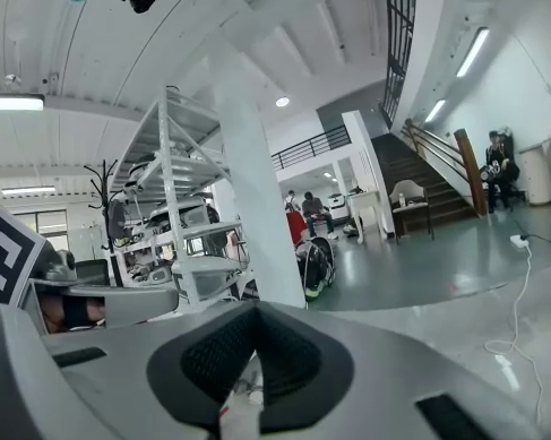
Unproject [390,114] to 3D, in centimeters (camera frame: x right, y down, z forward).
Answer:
(348.6, -306.0, 411.7)

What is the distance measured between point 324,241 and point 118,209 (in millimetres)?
1735

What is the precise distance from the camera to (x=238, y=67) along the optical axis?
1048 millimetres

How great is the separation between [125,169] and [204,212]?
103.4 cm

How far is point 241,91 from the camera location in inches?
40.43

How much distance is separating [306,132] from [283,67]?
241.0 cm

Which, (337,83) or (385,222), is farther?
(337,83)

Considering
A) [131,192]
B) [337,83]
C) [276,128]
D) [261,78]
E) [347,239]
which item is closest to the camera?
[131,192]

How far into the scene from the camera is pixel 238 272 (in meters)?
1.152

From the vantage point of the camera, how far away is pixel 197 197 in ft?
3.730

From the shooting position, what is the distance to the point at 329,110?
17.916ft

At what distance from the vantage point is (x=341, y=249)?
236.0 cm

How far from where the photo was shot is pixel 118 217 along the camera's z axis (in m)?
0.855

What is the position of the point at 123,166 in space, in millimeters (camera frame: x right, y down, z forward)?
(-1397, -492, 1193)

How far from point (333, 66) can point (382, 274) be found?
663.3 cm

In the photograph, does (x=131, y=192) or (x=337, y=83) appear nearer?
(x=131, y=192)

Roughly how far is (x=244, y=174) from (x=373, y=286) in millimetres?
1187

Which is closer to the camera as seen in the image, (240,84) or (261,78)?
(240,84)

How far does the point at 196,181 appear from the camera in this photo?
127.1 cm

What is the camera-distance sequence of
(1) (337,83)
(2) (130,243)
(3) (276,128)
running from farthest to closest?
1. (3) (276,128)
2. (1) (337,83)
3. (2) (130,243)

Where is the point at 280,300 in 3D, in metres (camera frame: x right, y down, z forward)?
(0.033, 0.495, 1.004)

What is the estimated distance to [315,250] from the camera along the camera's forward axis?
4.037 ft

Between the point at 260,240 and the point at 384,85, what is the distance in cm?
696.6
